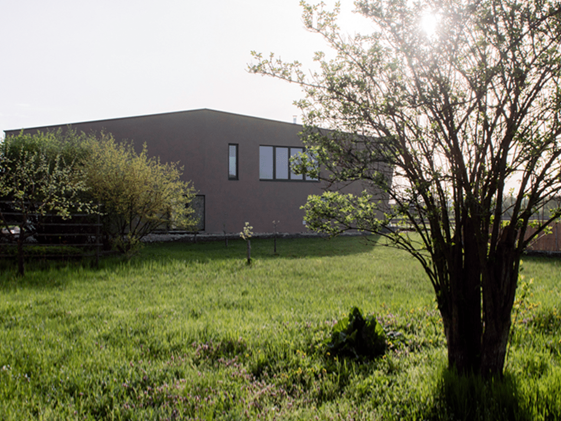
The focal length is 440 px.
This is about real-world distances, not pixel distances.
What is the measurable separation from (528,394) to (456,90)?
2840mm

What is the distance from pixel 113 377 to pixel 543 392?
421cm

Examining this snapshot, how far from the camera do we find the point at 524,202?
4673mm

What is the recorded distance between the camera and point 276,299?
8.92 m

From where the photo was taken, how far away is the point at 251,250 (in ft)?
64.9

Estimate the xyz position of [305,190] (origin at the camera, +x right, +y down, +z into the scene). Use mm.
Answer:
(1590, -1289, 28129)

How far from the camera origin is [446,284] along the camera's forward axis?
4.69 m

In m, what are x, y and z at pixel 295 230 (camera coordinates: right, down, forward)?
(0.95, 1.29, 28.33)

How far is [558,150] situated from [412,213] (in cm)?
148

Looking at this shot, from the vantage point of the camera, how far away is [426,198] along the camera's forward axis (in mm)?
4399

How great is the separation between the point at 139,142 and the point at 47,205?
1027 cm

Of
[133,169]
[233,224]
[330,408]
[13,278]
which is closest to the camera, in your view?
[330,408]

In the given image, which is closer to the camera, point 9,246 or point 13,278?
point 13,278

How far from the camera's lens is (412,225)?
5.09 m

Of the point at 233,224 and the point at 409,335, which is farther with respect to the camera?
the point at 233,224

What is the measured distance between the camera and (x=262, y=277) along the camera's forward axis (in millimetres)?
11724

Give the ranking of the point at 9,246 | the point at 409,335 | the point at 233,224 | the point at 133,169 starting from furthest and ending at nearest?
the point at 233,224, the point at 133,169, the point at 9,246, the point at 409,335

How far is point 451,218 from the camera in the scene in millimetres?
5778

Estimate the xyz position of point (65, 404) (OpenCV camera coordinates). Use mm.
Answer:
(-2022, 1818, 4149)

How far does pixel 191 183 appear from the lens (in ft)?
67.6

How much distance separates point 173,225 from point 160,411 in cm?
1726

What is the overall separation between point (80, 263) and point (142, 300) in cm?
632

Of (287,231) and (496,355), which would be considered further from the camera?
(287,231)
